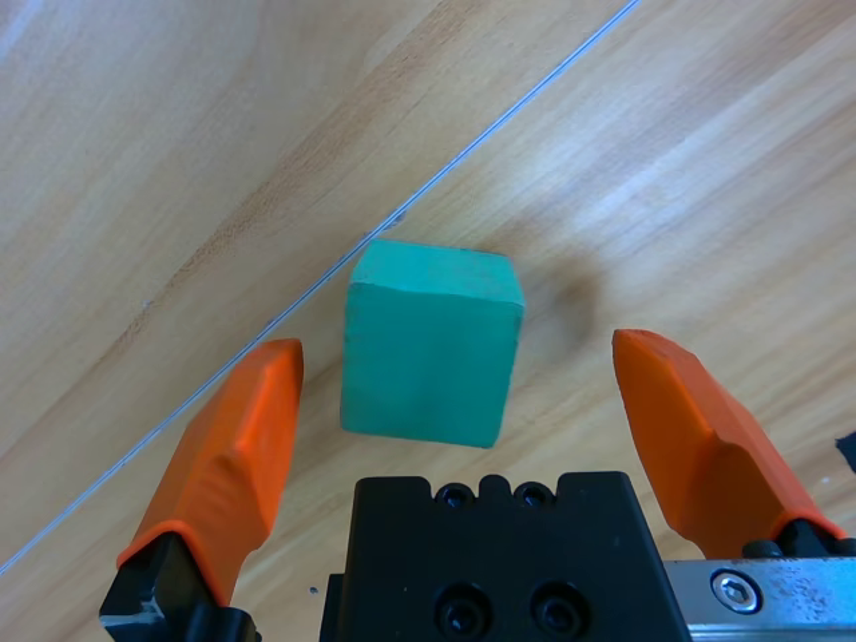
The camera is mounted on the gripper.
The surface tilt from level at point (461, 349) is 1°.
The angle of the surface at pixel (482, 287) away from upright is 2°.
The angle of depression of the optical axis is 67°.
